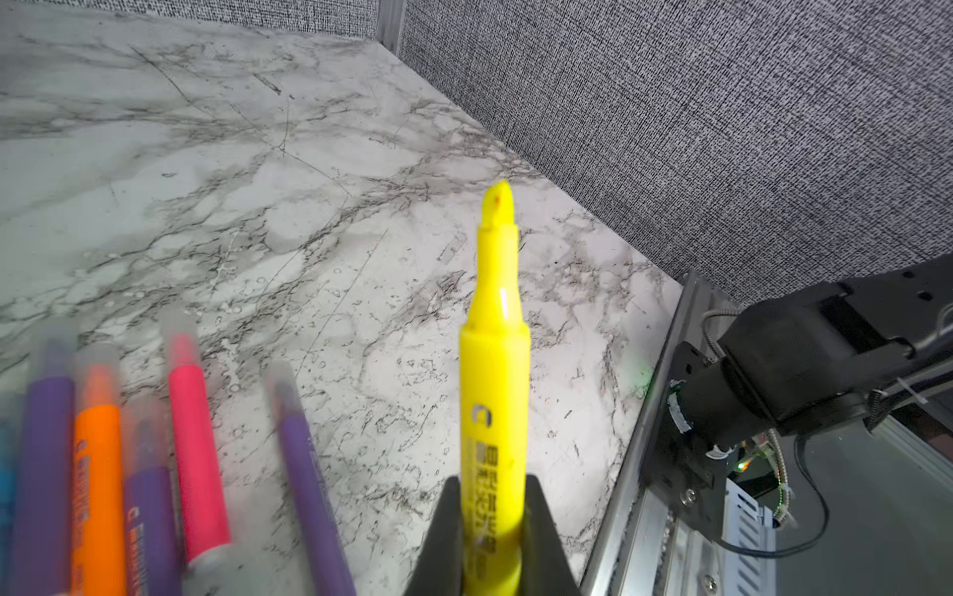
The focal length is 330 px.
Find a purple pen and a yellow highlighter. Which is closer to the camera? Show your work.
Purple pen: at (154, 561), depth ≈ 14.1 cm
Yellow highlighter: at (481, 410), depth ≈ 6.5 cm
Comparison: 6.5 < 14.1
Answer: yellow highlighter
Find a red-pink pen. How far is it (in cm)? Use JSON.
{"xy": [206, 532], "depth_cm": 15.0}
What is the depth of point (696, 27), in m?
0.44
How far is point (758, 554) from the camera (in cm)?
23.8
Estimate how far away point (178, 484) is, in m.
0.17
